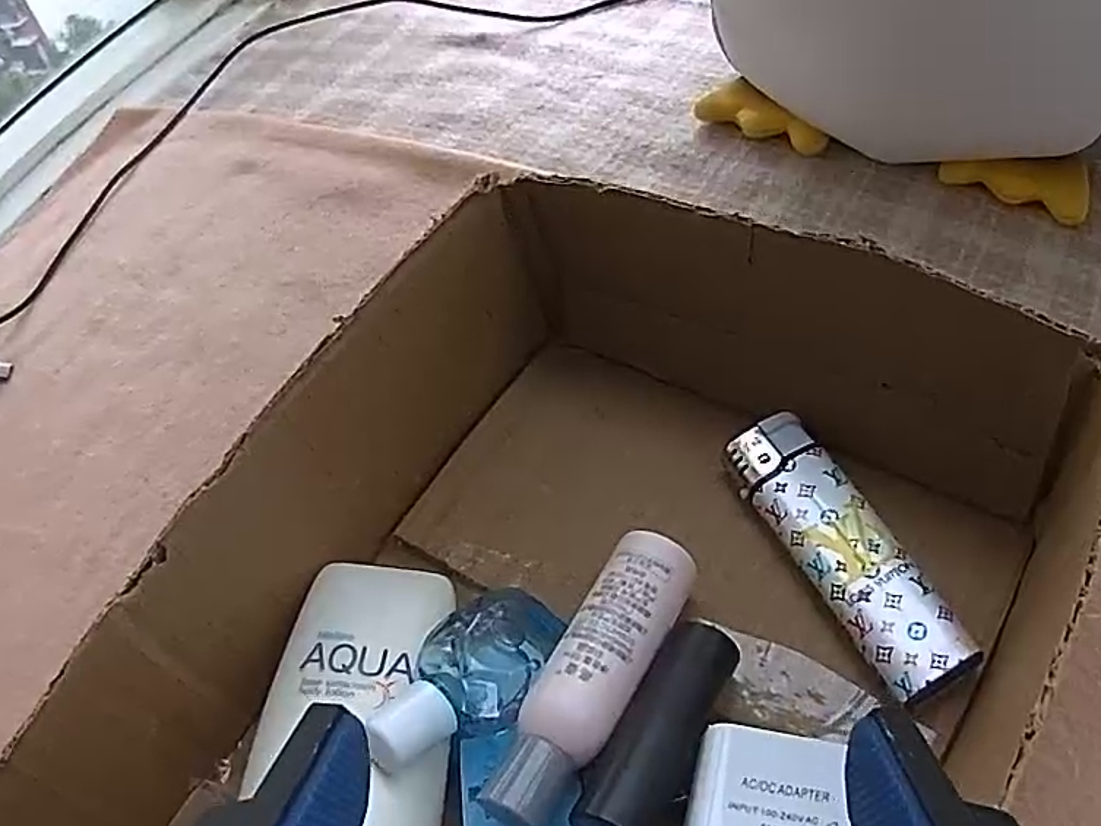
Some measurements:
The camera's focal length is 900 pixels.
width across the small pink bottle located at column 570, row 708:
0.7 inches
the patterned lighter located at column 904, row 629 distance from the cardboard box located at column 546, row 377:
5.0 inches
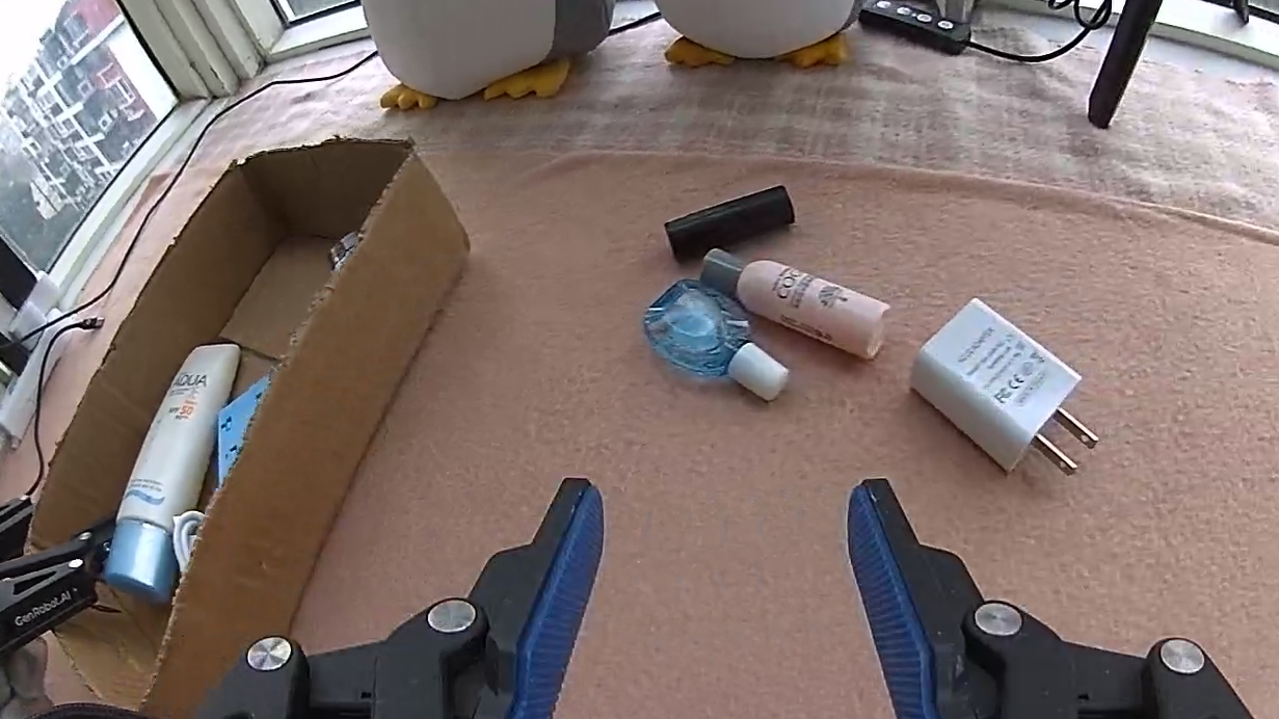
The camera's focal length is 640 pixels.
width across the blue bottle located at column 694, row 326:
1.1 inches
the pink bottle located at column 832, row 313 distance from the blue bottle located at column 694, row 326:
1.9 inches
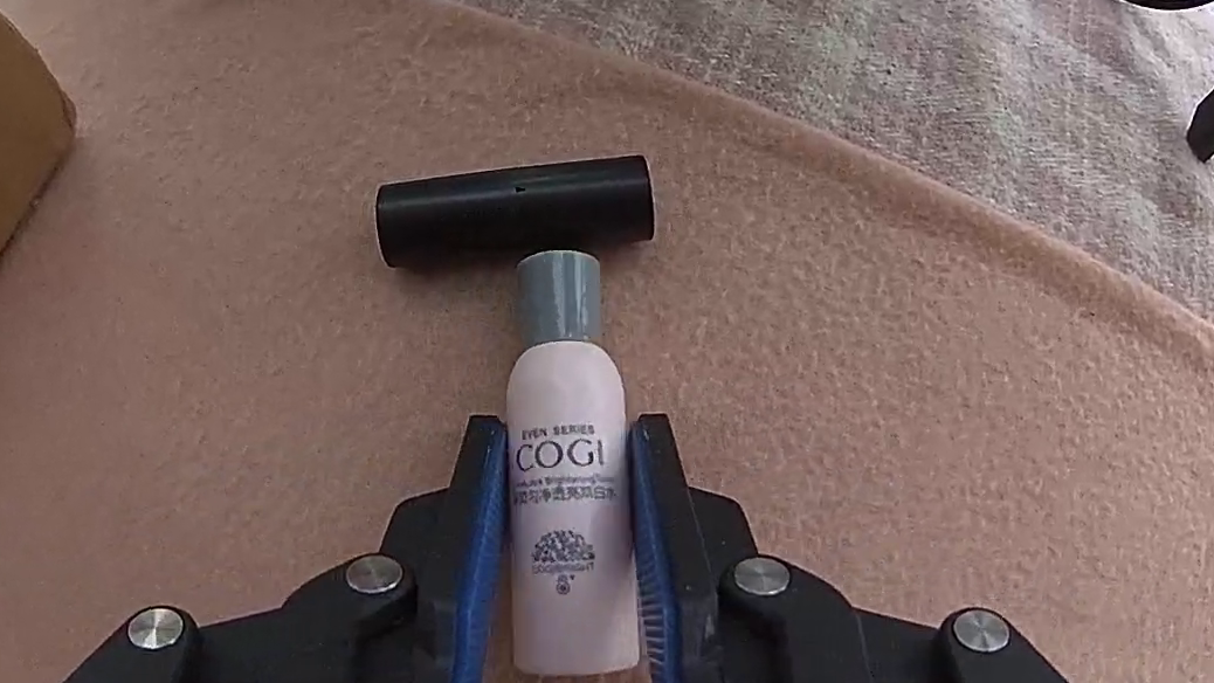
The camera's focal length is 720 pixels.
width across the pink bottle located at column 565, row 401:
0.7 inches
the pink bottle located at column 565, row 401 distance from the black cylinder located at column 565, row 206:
1.5 inches
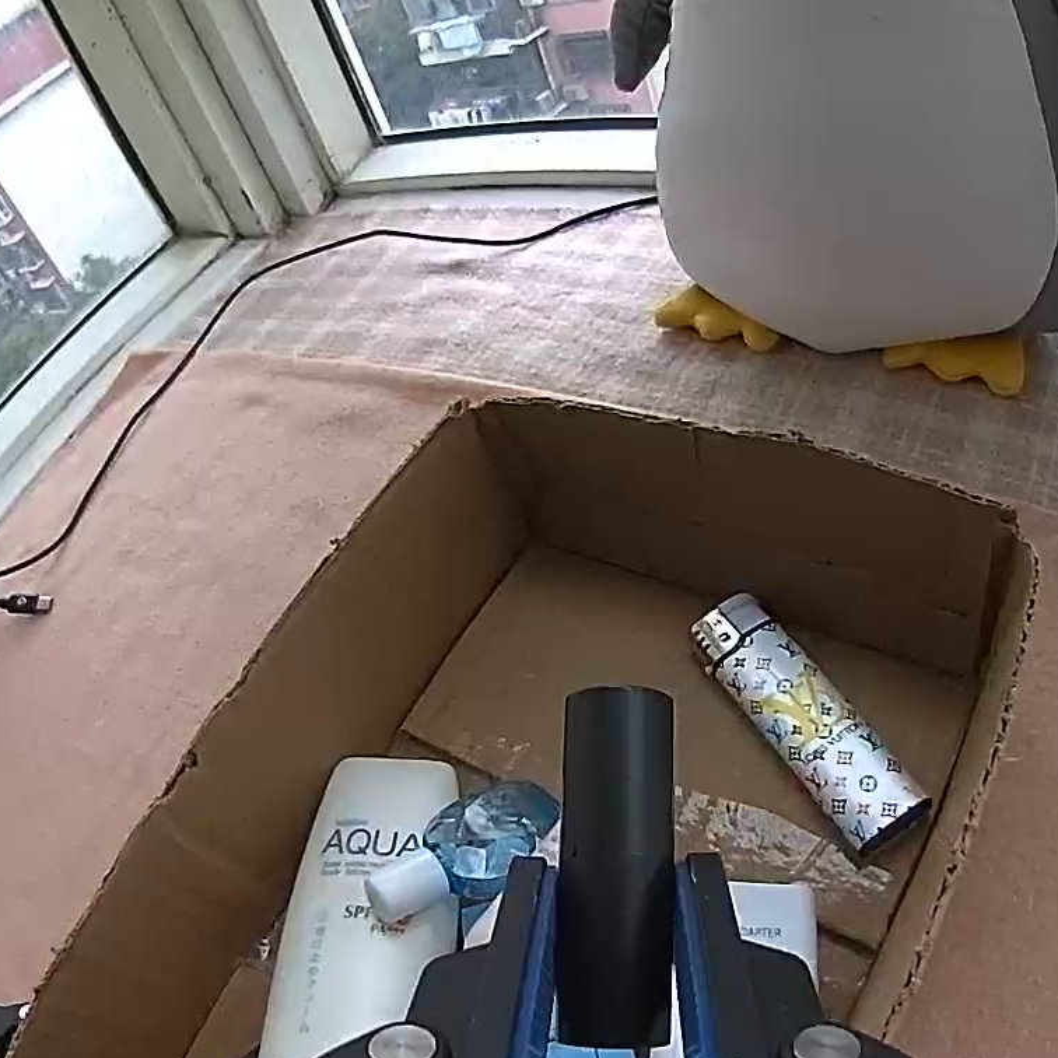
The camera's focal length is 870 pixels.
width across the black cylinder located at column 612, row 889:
0.6 inches
